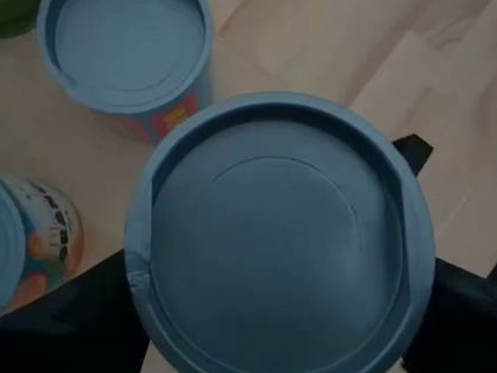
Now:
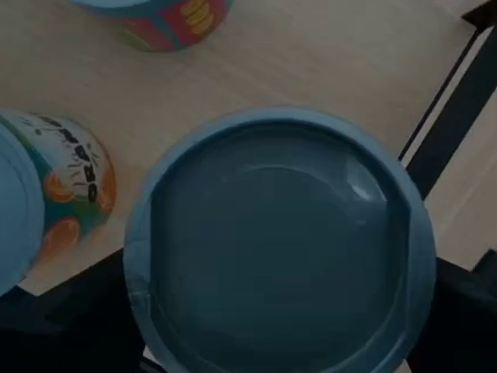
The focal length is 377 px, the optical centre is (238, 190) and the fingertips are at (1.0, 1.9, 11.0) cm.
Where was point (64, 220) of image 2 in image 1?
[36, 275]
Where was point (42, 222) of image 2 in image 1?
[20, 271]
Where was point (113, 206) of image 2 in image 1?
[77, 267]
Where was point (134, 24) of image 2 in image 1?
[128, 125]
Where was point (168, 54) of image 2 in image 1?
[150, 145]
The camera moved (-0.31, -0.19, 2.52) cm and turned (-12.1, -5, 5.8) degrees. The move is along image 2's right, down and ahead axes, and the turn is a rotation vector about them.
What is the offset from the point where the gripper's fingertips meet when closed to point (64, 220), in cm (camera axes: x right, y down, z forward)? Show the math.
Match in image 1: (36, 275)
Lens distortion: small
With the camera's turn undone = (36, 275) rotated by (12.1, 5, -5.8) degrees = (87, 209)
Parallax in x = 87 - 64 = 23 px
Pixels from centre = 87 - 238 = -151 px
Depth = (focal length × move right - pixels from centre × move ahead) / parallax = (377 × (-0.31) - (-151) × 2.52) / 23 = (-116.87 - (-380.52)) / 23 = 263.65 / 23 = 11.5 cm
Right of the camera = (x - centre x) × depth / focal length = (64 - 238) × 11.5 / 377 = -5.3 cm
Down from the camera = (y - centre y) × depth / focal length = (220 - 190) × 11.5 / 377 = 0.9 cm
Offset = (right, down, depth) - fingertips = (-5.3, 0.9, 11.5) - (1.0, 1.9, 11.0) = (-6.3, -1.0, 0.5) cm
If I closed now, would that point be between the fingertips? no
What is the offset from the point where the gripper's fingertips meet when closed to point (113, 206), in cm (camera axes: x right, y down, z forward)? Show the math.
Match in image 1: (77, 267)
Lens distortion: small
With the camera's turn undone = (77, 267) rotated by (12.1, 5, -5.8) degrees = (122, 199)
Parallax in x = 122 - 113 = 9 px, too small to triangulate
Estimated depth ≈ 17.0 cm
Right of the camera = (x - centre x) × depth / focal length = (113 - 238) × 17.0 / 377 = -5.6 cm
Down from the camera = (y - centre y) × depth / focal length = (206 - 190) × 17.0 / 377 = 0.7 cm
Offset = (right, down, depth) - fingertips = (-5.6, 0.7, 17.0) - (1.0, 1.9, 11.0) = (-6.6, -1.2, 6.0) cm
If I closed now, would that point be between the fingertips? no
